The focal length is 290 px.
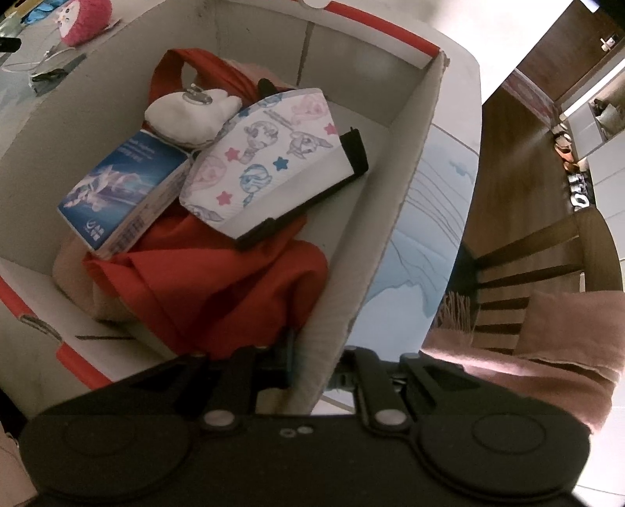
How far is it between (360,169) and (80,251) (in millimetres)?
214

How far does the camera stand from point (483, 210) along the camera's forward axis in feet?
3.977

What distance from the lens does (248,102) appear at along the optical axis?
0.569 feet

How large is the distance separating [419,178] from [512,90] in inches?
92.84

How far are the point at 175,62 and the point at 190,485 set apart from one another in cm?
25.1

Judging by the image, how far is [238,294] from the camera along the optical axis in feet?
0.502

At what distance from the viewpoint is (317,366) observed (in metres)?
0.097

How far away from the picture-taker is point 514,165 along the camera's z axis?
135.9 cm

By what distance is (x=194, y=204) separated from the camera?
14.3cm

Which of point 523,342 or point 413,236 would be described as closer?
point 413,236

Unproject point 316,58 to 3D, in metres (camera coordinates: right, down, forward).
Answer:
(0.007, -0.182, 0.204)

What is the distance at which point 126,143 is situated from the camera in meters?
0.138

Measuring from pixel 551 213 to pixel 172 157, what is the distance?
200.4 centimetres

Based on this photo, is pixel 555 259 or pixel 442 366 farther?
pixel 555 259

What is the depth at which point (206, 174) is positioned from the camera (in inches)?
5.82

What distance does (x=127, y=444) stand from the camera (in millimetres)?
41

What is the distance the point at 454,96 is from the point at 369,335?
0.318 meters

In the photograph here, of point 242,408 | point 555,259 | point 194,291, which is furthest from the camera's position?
point 555,259

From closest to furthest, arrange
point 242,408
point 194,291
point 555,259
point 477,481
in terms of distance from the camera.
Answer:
point 477,481 → point 242,408 → point 194,291 → point 555,259

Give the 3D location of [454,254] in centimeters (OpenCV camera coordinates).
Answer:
(12.9, -1.2, 23.7)

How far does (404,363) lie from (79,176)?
0.231 m

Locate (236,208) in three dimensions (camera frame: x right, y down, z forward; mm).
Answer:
(-39, -31, 149)
